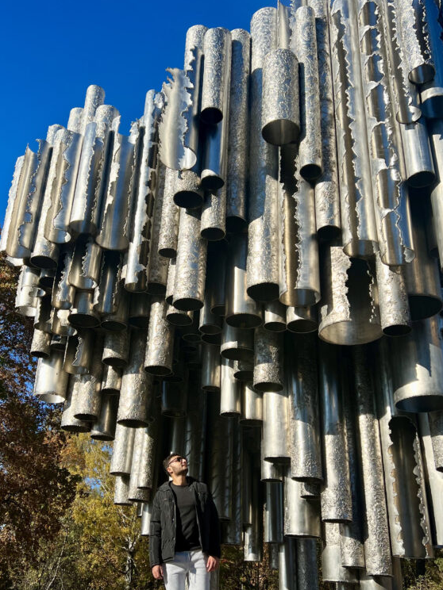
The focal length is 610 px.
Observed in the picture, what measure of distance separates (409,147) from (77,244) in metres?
4.58

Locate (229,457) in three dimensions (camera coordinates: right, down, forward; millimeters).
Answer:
(133, 2676, 10021)

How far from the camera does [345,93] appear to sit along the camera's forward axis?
689cm

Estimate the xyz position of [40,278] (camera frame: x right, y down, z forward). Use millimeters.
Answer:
(-2720, -246, 9002)

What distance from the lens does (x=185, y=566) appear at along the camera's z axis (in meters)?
5.95

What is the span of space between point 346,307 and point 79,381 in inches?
182

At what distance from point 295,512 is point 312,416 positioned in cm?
126

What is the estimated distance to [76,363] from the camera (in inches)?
349

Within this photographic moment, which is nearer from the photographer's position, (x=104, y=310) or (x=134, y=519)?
(x=104, y=310)

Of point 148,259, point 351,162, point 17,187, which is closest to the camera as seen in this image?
point 351,162

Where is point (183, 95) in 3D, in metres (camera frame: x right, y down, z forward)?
(-0.45, -2.36, 7.14)

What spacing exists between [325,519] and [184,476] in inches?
64.9

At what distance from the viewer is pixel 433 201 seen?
6409 millimetres

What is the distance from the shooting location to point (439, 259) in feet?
21.3

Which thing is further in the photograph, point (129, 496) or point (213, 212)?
point (129, 496)

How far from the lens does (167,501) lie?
6136mm

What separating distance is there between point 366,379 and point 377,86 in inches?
135

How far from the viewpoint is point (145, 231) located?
25.7 ft

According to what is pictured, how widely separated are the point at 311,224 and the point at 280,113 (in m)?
1.28

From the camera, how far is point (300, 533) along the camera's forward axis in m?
7.36

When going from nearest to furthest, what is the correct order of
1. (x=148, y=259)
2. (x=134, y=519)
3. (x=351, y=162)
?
1. (x=351, y=162)
2. (x=148, y=259)
3. (x=134, y=519)

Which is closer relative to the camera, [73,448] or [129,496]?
[129,496]

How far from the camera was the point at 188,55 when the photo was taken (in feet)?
25.0
